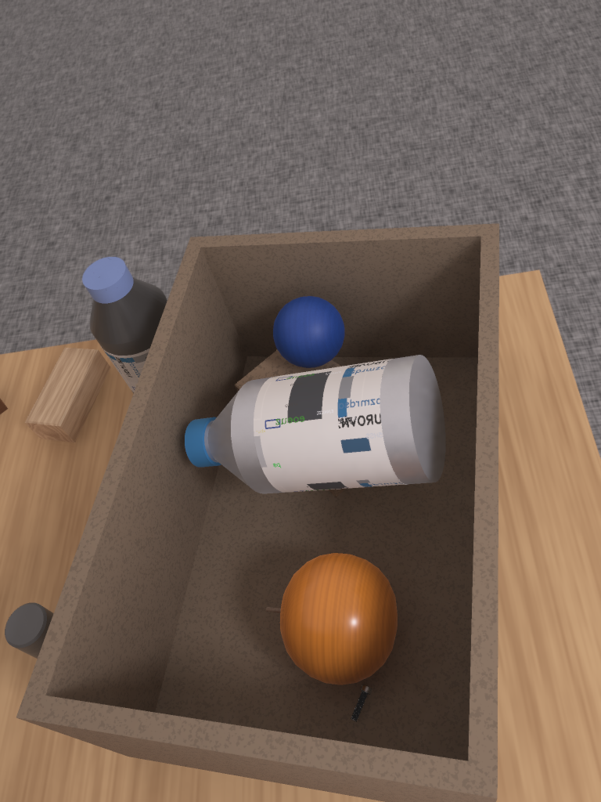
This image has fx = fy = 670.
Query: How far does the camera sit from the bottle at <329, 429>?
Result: 34.3 centimetres
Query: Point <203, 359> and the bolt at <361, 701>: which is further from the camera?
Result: Point <203, 359>
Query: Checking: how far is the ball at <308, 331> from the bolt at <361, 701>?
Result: 21.7 centimetres
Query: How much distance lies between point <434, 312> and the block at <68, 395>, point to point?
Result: 28.5 centimetres
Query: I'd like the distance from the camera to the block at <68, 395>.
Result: 52.1 centimetres
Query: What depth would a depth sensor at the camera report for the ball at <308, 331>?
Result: 41.9 centimetres
